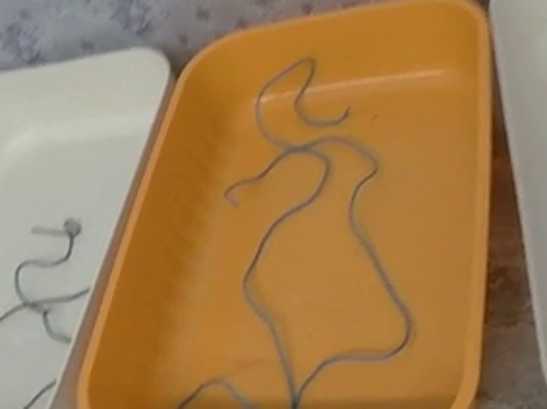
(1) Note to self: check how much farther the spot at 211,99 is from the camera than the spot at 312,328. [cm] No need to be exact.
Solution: It's 12 centimetres deeper.
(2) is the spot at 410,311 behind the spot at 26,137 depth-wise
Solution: no
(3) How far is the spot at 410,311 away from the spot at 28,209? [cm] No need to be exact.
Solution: approx 39 centimetres
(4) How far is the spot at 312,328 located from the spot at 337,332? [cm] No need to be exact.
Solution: Roughly 2 centimetres.
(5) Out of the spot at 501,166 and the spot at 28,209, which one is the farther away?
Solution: The more distant is the spot at 28,209.
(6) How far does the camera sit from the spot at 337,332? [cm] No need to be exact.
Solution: Estimated at 50 centimetres.
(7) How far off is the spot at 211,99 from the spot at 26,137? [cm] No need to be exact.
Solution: Just about 23 centimetres.
